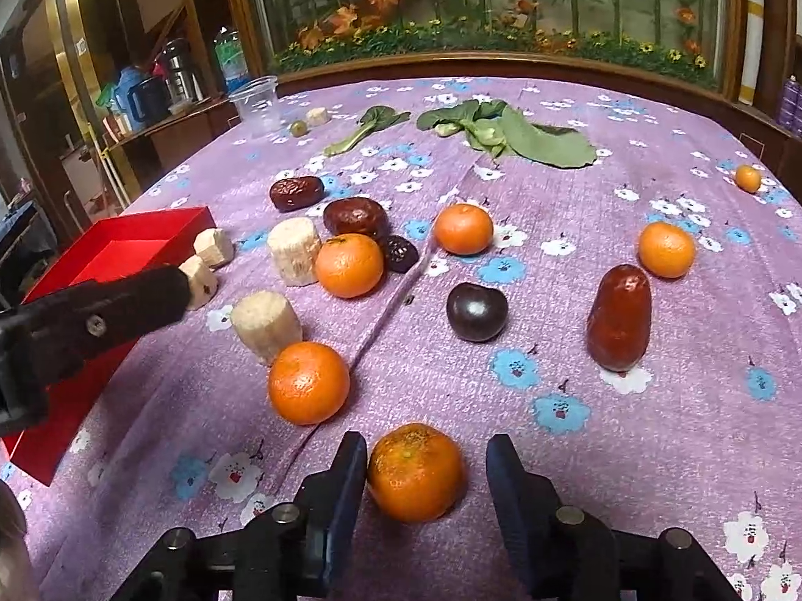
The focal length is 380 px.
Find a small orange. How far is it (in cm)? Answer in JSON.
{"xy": [417, 473], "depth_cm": 10.8}
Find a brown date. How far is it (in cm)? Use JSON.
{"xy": [617, 328], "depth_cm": 13.4}
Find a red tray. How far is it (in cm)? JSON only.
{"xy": [125, 245], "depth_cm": 30.2}
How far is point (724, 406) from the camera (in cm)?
13.3
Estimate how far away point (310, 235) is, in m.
0.20
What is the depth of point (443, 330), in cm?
17.9
